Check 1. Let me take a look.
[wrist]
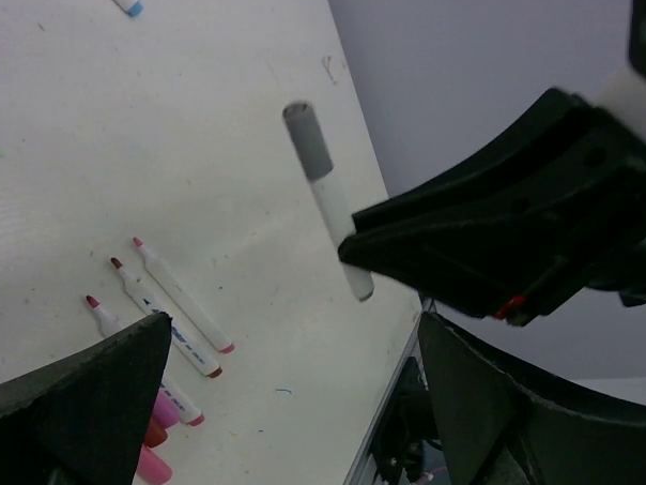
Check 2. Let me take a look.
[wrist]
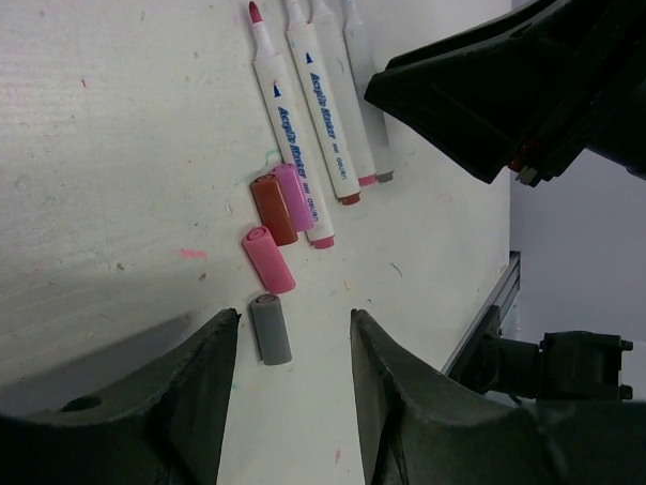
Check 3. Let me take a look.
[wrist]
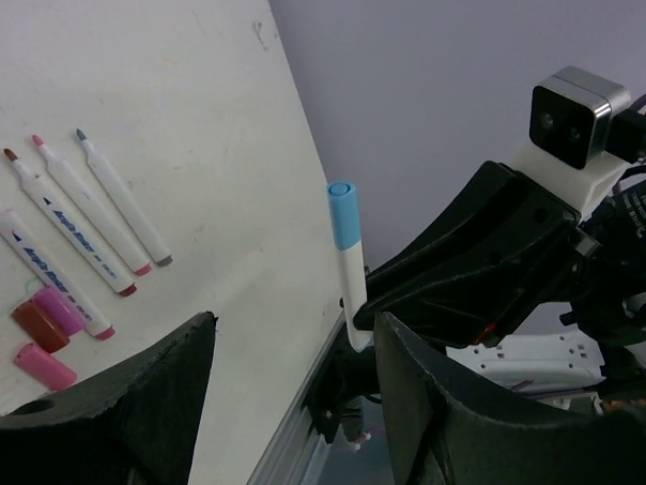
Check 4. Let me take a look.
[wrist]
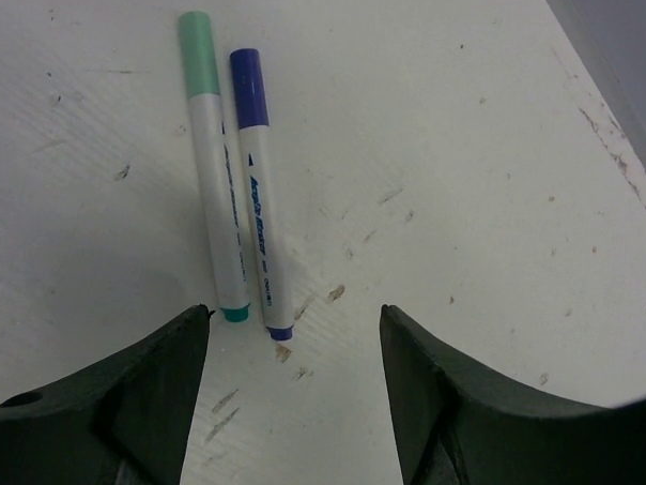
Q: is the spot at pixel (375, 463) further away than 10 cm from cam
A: Yes.
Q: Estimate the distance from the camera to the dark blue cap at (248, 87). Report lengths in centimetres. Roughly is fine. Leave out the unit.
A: 17
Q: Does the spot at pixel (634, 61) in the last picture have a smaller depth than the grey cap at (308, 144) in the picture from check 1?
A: No.
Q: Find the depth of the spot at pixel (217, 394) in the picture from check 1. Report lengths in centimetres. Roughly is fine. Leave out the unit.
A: 30
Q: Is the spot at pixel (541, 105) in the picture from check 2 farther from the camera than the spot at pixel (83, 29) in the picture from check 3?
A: No.
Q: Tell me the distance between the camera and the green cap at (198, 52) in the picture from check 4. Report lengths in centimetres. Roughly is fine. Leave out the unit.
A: 16
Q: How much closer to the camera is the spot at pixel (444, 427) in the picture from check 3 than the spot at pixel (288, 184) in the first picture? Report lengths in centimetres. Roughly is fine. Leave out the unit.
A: 38
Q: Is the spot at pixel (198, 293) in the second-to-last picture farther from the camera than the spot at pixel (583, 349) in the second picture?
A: No.
